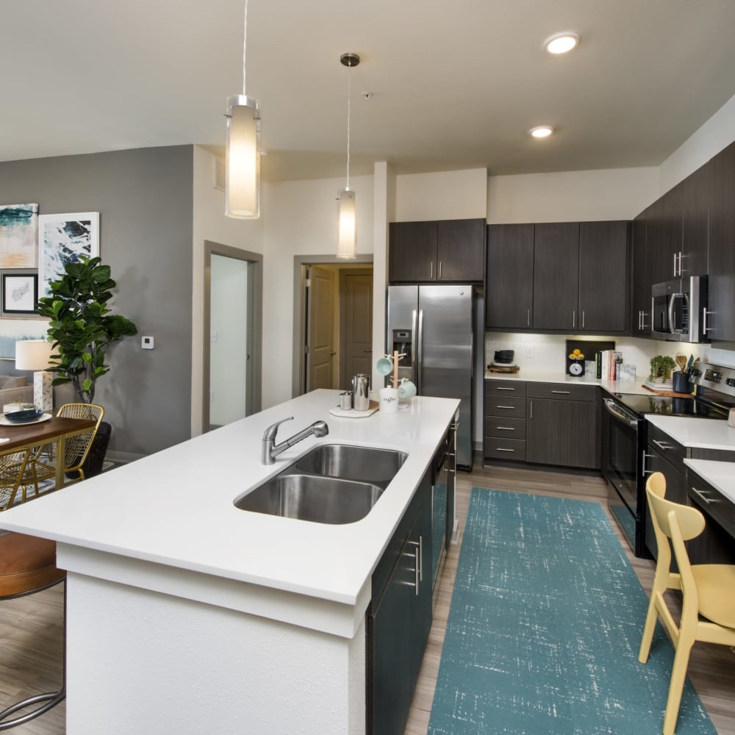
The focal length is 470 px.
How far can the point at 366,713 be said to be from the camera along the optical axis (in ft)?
3.85

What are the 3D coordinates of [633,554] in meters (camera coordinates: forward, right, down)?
(2.87, 1.62, 1.14)

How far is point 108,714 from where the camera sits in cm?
124

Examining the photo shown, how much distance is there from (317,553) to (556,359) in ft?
13.9

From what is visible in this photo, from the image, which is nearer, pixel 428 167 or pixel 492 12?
pixel 492 12

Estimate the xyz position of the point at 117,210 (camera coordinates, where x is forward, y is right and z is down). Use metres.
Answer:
(4.33, -2.30, -1.44)

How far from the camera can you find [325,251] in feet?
16.6

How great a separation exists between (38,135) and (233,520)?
4349 millimetres

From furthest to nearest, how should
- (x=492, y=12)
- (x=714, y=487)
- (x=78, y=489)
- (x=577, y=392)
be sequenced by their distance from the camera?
1. (x=577, y=392)
2. (x=492, y=12)
3. (x=714, y=487)
4. (x=78, y=489)

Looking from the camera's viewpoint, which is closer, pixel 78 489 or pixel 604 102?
pixel 78 489

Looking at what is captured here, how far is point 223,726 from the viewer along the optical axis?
1121 mm

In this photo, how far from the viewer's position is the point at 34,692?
1750 millimetres

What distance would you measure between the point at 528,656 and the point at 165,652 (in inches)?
60.4

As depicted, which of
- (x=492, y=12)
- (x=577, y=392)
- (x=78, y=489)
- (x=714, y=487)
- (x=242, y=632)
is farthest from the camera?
(x=577, y=392)

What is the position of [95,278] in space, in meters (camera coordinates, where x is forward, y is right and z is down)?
(3.97, -2.29, -0.75)

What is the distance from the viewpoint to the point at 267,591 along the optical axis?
104 cm

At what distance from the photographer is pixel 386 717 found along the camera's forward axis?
4.28 feet

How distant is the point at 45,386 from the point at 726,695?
533 centimetres

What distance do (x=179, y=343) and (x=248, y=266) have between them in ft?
4.63

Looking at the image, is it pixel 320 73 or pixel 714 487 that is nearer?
pixel 714 487

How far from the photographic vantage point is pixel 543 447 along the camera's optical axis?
436 centimetres

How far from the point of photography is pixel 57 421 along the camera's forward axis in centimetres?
312

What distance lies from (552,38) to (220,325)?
4226mm
